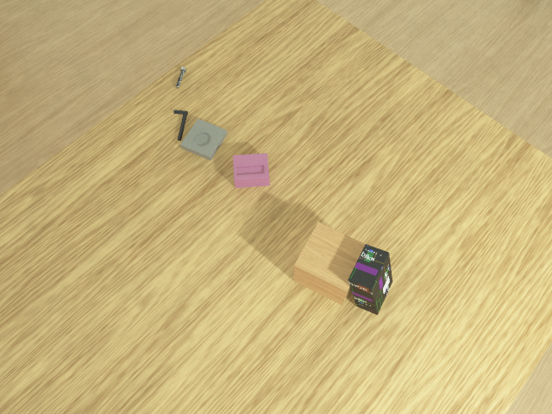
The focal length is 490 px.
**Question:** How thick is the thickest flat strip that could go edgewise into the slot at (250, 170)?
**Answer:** around 0.7 in

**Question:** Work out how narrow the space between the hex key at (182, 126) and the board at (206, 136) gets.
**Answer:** around 0.4 in

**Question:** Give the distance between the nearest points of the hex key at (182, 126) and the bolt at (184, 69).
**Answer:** around 2.3 in

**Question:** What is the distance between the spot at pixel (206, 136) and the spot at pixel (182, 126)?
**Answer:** around 2.3 in

